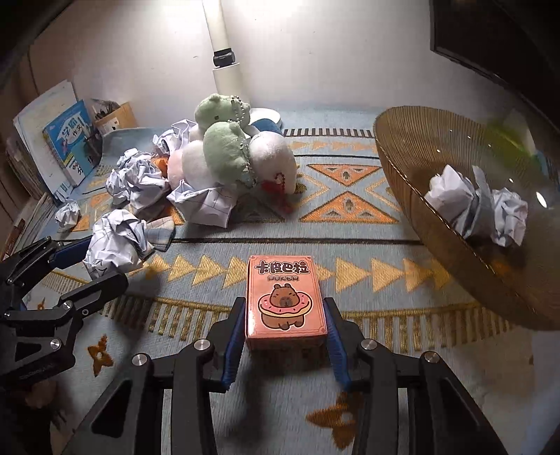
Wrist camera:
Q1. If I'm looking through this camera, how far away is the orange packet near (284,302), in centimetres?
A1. About 10.8 centimetres

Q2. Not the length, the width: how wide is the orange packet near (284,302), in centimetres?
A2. About 3.8 centimetres

